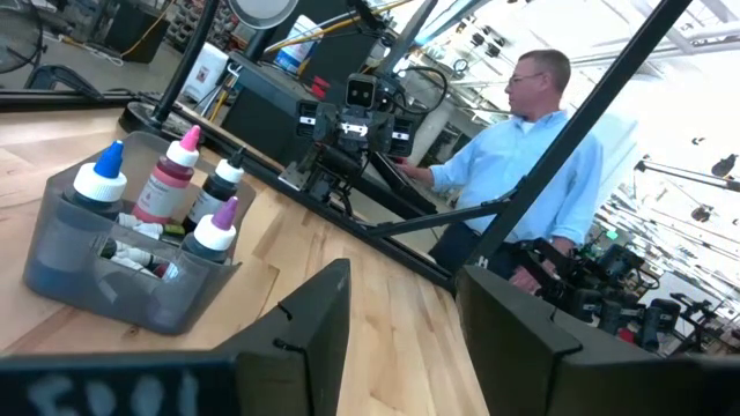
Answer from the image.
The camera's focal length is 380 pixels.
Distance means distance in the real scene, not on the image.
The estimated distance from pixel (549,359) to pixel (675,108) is 366.5 centimeters.
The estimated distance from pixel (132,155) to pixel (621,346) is 37.9 centimeters.
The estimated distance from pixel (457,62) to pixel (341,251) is 339.3 centimeters.
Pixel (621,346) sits 6.2 centimeters from the camera.
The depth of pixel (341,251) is 53.9 centimeters.
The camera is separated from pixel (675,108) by 281.8 centimeters.
